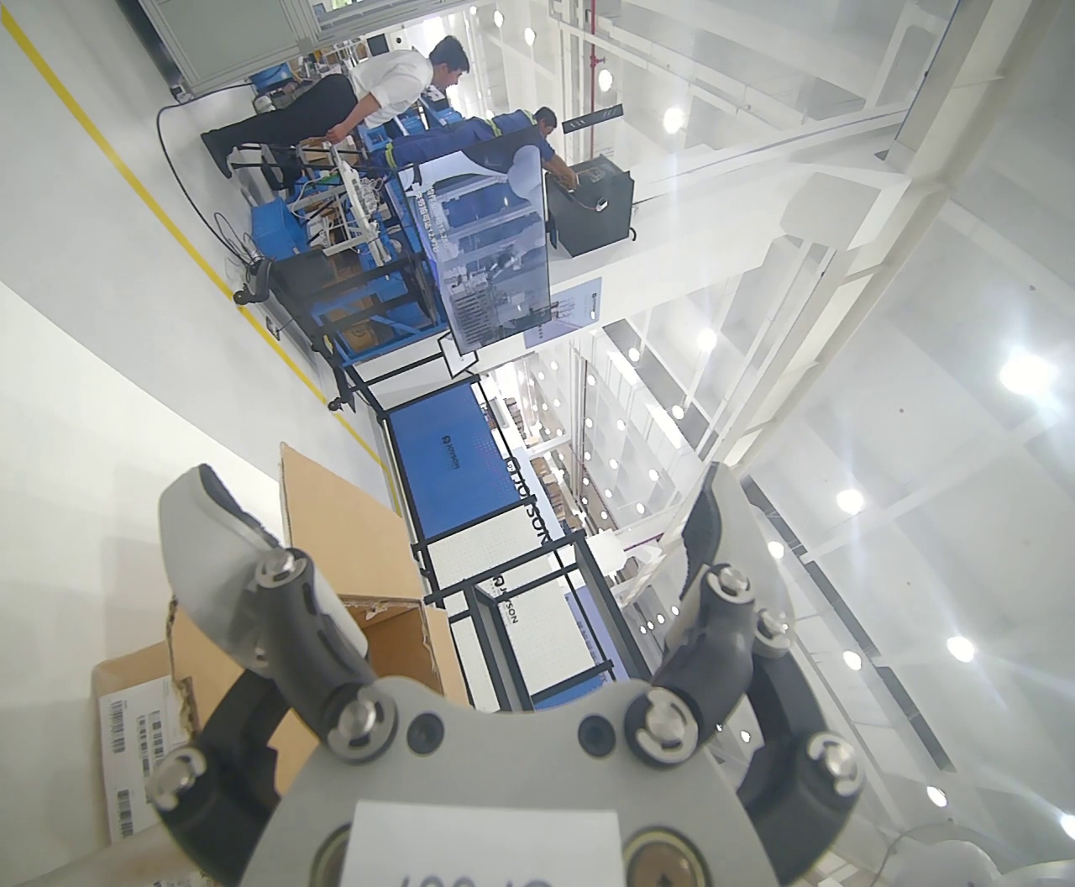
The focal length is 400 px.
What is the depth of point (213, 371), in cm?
166.8
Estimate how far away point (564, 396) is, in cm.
699.0
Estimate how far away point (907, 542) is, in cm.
639.3
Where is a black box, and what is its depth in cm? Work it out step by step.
Pixel: (584, 229)
Edge pixels: (578, 163), (607, 243)
Size in pixels = √((607 − 578)² + (243 − 163)²) = 85 px
Real size ≈ 71.0 cm
Depth = focal length × real size / size in pixels = 400 × 71.0 / 85 = 334.1 cm
